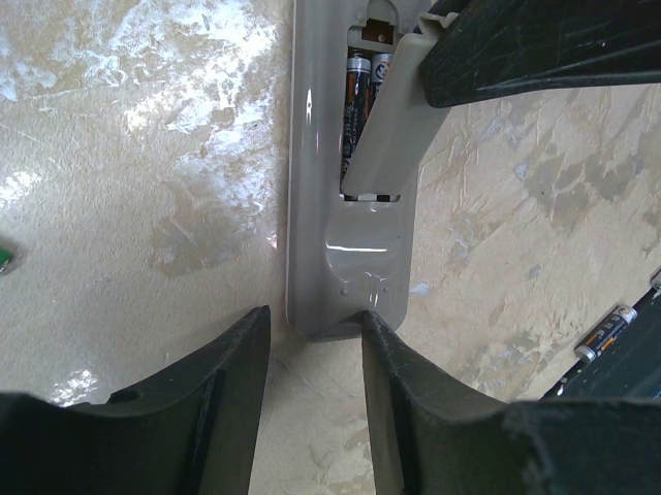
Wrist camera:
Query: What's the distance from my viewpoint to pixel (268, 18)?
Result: Approximately 13.9 centimetres.
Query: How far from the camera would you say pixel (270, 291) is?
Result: I'd say 15.7 centimetres.
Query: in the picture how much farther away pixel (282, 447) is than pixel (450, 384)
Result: My estimate is 8.9 centimetres.
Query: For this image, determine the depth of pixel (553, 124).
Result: Pixel (553, 124) sits about 19.5 centimetres away.
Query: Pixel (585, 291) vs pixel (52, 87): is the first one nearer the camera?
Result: No
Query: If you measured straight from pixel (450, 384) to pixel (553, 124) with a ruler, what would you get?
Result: Best guess: 16.6 centimetres.
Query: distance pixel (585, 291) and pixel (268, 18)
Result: About 21.2 centimetres apart.
